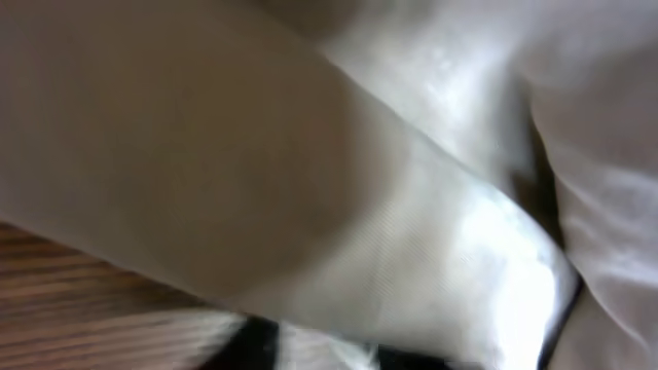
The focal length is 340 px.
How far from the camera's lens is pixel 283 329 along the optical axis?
0.315ft

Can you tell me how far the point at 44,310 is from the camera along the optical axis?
0.08 meters

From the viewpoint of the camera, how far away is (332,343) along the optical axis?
4.03 inches

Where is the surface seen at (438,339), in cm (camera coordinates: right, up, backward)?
(3.3, -4.7, -10.1)

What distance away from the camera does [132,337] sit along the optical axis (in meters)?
0.09

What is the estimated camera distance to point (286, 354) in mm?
100

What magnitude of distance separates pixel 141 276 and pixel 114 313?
13mm

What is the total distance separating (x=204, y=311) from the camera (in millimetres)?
90

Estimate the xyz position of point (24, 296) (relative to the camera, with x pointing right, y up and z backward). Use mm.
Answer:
(-71, -25, -76)

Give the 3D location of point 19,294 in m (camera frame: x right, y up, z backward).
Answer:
(-0.071, -0.025, -0.076)

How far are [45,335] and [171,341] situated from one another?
0.03 m

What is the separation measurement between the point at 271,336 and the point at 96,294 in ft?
0.15

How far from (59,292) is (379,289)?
0.262 feet

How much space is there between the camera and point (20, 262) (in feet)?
0.24

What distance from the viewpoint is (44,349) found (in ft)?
0.27

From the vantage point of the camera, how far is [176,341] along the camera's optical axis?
92 mm
